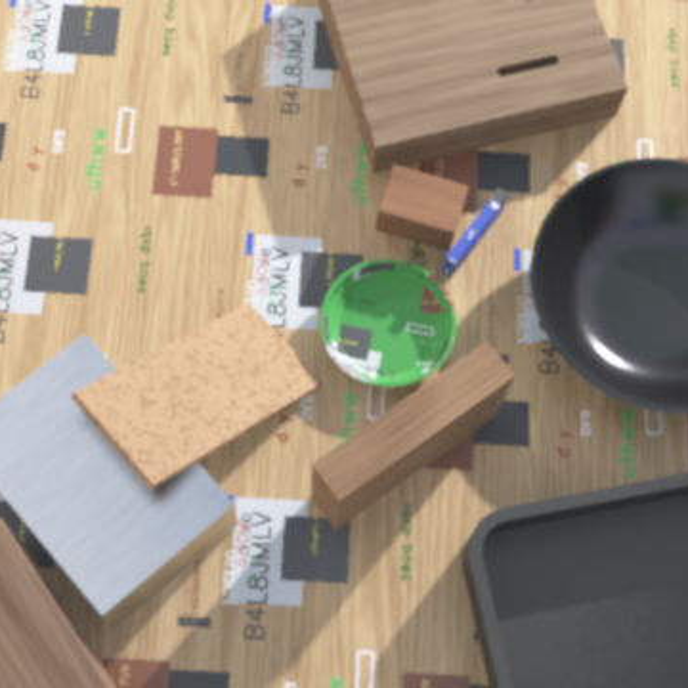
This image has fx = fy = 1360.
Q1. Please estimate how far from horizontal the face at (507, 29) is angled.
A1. 0°

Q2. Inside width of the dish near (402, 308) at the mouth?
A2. 77mm

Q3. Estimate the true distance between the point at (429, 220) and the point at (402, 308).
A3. 56mm

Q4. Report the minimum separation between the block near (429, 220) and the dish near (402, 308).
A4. 20mm

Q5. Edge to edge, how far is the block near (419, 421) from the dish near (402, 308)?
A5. 15mm

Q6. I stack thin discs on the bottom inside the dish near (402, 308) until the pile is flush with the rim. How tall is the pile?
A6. 12mm

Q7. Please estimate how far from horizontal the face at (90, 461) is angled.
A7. 0°

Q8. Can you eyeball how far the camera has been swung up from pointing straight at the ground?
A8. 20°

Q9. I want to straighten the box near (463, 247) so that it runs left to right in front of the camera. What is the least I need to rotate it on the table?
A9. 54°

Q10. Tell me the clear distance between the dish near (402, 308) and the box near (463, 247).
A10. 10mm

